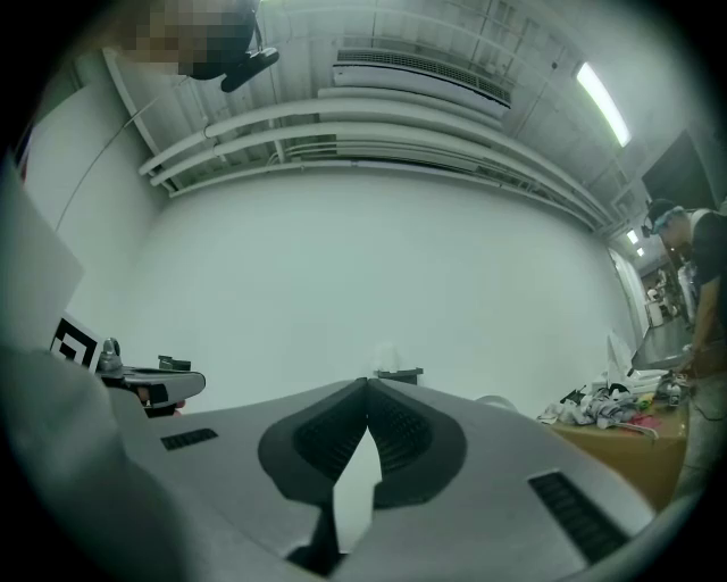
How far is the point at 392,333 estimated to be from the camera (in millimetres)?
822

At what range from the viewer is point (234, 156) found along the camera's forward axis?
4.354ft

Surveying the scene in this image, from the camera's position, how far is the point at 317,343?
0.79m

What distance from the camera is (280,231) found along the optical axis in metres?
1.06

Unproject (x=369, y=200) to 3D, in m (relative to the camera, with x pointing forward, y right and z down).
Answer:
(1.211, 0.041, -0.677)

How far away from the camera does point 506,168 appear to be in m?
1.29

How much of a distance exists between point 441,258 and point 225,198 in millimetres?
1885

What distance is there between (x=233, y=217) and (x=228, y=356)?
1.05 metres

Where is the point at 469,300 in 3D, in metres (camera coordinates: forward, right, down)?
(0.927, 0.627, 0.063)

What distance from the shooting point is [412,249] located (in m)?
1.05

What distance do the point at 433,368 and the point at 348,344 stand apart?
43.4cm

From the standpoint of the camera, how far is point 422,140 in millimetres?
1089

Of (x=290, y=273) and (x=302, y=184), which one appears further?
(x=302, y=184)

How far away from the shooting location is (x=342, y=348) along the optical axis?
0.79 metres

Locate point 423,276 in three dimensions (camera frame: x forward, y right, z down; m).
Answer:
(0.968, 0.343, -0.077)

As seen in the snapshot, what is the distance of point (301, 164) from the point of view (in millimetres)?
1240

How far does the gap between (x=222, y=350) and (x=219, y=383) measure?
178 millimetres

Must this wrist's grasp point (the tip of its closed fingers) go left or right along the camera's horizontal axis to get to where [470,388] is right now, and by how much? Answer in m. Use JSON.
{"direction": "right", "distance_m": 0.557}

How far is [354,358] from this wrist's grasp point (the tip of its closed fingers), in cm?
71.6

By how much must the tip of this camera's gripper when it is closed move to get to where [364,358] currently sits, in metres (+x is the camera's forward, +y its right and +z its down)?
(0.665, 0.006, 0.269)

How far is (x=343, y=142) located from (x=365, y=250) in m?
1.06

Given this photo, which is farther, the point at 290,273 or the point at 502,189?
the point at 502,189

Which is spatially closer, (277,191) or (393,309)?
(393,309)

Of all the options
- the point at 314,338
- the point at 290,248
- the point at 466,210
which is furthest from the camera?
the point at 466,210

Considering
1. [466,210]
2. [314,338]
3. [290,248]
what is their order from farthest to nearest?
[466,210], [290,248], [314,338]

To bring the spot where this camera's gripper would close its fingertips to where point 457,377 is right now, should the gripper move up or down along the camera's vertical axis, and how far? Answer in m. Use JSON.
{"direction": "down", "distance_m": 0.391}

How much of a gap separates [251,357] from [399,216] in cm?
126.5
